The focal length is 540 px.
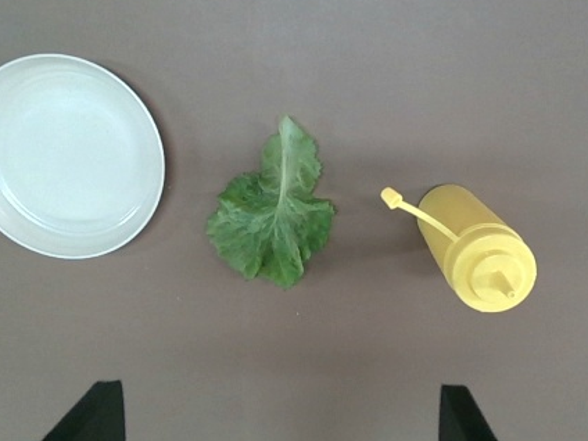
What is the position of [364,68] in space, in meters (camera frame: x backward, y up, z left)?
(-0.504, 0.145, -0.067)

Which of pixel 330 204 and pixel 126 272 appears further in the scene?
pixel 126 272

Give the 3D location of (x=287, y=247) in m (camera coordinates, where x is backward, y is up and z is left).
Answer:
(-0.540, -0.027, 0.006)

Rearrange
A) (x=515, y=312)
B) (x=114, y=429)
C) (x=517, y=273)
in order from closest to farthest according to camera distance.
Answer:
(x=114, y=429) < (x=517, y=273) < (x=515, y=312)

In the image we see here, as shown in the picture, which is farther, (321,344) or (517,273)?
(321,344)

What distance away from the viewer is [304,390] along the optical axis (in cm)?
60.6

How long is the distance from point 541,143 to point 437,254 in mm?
181

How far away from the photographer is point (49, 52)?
0.519 metres

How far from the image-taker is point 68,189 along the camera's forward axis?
551mm

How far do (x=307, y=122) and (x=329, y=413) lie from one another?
1.078ft

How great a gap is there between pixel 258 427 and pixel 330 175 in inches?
12.00

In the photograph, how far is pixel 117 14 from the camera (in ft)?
1.658

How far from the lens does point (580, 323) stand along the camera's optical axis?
1.851 ft

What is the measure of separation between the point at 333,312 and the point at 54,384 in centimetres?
32.6

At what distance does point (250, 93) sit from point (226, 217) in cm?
12.2

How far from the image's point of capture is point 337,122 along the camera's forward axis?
521mm

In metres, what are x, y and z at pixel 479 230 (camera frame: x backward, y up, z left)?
(-0.386, -0.008, -0.136)

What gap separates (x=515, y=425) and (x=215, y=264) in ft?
1.262

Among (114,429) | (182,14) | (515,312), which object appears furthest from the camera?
(515,312)

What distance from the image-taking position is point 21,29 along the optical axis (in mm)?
515

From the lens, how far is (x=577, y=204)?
52.8 cm

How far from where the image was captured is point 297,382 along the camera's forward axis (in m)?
0.604

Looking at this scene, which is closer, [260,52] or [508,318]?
[260,52]
